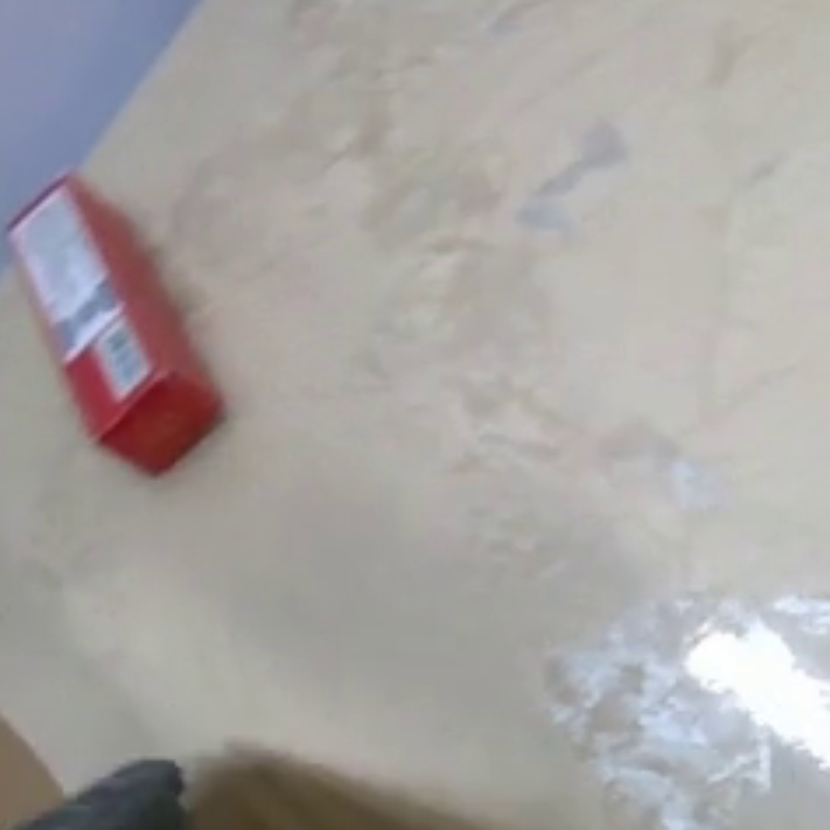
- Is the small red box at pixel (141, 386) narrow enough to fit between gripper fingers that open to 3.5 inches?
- yes
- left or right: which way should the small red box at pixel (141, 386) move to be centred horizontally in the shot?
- right
